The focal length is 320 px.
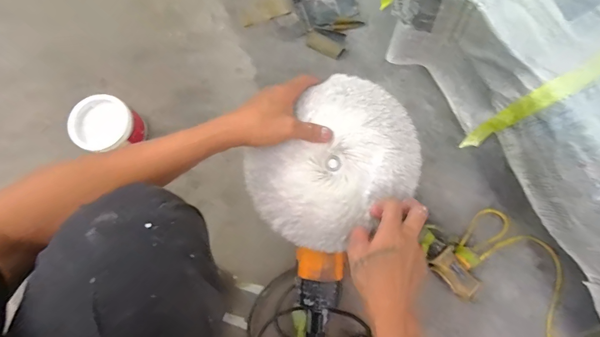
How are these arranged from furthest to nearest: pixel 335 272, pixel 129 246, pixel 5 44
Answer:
pixel 5 44
pixel 335 272
pixel 129 246

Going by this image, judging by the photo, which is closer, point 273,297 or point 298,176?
point 298,176

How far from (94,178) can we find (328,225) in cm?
27.6

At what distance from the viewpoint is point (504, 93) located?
0.33 meters

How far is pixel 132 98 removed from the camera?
658 mm

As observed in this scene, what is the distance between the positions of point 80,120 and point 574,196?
0.74m

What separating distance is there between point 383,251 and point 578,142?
0.21m

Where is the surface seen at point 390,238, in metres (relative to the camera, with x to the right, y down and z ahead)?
(0.106, 0.081, 0.373)

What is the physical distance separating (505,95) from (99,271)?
39.8cm

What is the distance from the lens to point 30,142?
624mm

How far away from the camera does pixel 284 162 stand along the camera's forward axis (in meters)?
0.42

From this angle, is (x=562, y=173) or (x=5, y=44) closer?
(x=562, y=173)

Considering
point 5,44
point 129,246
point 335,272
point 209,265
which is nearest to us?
point 129,246

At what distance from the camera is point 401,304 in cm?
34.8

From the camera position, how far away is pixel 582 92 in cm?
28.7

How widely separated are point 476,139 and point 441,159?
24.0cm

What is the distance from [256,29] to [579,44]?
1.804 feet

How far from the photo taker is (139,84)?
2.178 feet

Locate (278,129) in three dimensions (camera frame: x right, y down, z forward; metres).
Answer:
(-0.026, -0.047, 0.383)

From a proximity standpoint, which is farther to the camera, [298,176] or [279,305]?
[279,305]

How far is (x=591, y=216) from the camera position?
0.30 metres

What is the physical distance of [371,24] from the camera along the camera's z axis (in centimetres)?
67.8

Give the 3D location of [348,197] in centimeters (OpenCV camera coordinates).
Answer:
(6.3, 3.8, 42.2)
